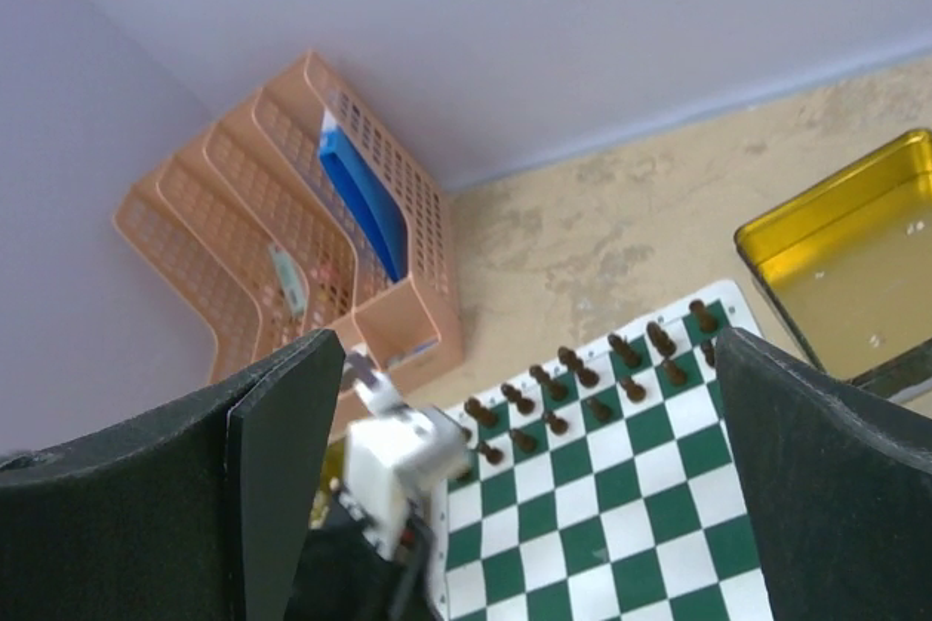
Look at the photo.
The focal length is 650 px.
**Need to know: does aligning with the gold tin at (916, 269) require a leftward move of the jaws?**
no

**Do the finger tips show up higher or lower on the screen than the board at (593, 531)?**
higher

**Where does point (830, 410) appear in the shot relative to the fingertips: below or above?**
below

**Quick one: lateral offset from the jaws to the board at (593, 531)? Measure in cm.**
right by 4.8 cm

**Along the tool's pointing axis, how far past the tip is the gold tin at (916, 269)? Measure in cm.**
22.2 cm

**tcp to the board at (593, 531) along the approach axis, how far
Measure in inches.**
2.9 in

